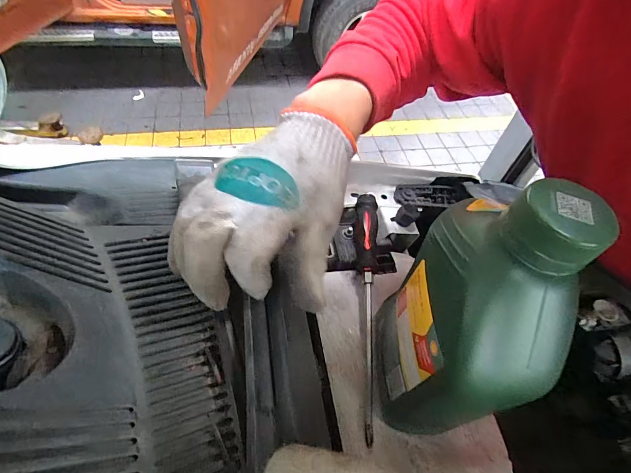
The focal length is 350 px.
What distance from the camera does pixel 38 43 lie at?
2096 mm

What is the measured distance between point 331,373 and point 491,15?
31.8 cm

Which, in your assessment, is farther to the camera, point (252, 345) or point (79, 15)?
point (79, 15)

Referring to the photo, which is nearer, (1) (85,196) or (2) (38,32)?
(1) (85,196)

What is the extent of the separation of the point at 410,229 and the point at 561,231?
0.26 metres

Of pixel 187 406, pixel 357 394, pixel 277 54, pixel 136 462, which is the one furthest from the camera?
pixel 277 54

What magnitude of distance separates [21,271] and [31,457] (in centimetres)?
10.5

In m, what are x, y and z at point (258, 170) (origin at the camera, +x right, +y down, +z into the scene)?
(-0.037, -0.043, 0.228)

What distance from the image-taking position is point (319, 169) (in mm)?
244

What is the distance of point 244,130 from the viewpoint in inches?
89.93

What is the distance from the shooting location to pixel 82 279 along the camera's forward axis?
242mm

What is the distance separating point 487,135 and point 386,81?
2319mm

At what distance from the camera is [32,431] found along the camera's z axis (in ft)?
0.51

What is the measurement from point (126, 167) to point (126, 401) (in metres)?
0.23

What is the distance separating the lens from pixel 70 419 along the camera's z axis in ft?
0.56

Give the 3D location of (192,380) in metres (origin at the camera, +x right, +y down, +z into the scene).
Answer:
(-0.080, 0.093, 0.226)

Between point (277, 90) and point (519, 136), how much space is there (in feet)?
5.81

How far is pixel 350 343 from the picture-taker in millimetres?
333

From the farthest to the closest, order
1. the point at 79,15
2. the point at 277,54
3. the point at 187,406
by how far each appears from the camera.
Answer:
1. the point at 277,54
2. the point at 79,15
3. the point at 187,406

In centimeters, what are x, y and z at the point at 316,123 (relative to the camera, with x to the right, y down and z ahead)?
(0.1, -8.6, 26.8)

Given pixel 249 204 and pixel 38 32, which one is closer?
pixel 249 204

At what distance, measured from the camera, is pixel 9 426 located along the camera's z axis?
0.15 metres

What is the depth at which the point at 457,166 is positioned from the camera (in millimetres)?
2242
